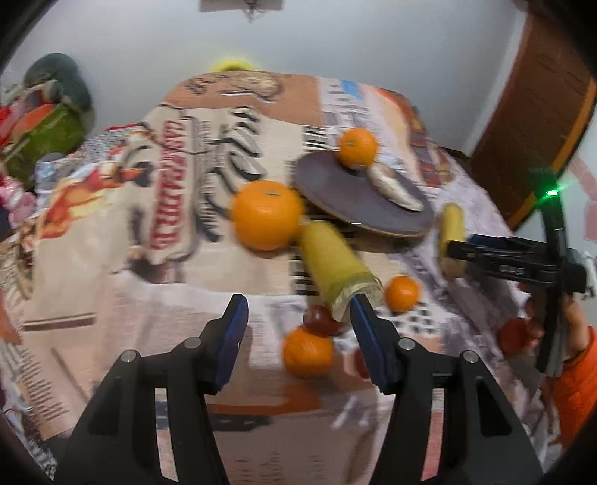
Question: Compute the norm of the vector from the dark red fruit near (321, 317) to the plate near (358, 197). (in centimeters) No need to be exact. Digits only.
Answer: 18

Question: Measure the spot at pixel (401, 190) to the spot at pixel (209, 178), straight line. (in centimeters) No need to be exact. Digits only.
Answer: 24

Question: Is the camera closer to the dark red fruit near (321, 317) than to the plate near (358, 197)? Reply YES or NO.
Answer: YES

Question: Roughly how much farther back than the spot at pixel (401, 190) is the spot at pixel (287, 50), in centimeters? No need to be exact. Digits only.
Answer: 63

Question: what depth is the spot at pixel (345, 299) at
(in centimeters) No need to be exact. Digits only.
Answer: 14

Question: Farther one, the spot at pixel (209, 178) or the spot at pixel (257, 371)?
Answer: spot at pixel (209, 178)

